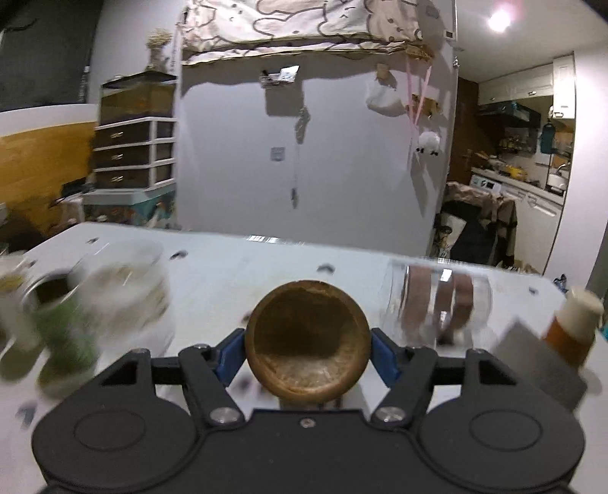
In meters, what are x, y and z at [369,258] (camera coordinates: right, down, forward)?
(0.105, -0.010, 0.500)

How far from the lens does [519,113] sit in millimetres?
1805

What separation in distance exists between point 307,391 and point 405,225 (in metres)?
1.056

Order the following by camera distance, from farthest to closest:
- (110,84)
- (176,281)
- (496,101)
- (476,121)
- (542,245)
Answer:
(476,121) > (496,101) > (542,245) > (110,84) > (176,281)

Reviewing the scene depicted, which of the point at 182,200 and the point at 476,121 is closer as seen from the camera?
the point at 182,200

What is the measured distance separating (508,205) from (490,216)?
0.387ft

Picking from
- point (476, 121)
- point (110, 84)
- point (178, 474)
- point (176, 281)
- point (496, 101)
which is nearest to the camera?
point (178, 474)

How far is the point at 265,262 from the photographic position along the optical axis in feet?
1.496

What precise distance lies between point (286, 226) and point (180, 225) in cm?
49.8

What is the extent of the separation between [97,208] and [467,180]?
328.5 centimetres

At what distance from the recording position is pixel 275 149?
40.22 inches

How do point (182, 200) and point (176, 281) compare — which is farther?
point (182, 200)

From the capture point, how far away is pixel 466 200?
1051 millimetres

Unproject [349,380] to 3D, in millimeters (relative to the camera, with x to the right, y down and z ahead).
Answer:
(17, 51, 116)

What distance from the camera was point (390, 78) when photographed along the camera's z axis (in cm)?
84.6

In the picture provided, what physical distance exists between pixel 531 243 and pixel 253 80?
1997mm

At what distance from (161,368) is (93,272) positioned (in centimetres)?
12.7

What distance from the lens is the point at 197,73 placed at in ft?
2.961

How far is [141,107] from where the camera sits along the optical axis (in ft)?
2.674

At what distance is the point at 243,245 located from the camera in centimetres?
51.0

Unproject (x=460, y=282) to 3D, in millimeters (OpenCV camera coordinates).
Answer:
(170, 21, 289)

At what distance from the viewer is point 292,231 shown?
1.145 meters

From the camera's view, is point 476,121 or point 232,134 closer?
point 232,134
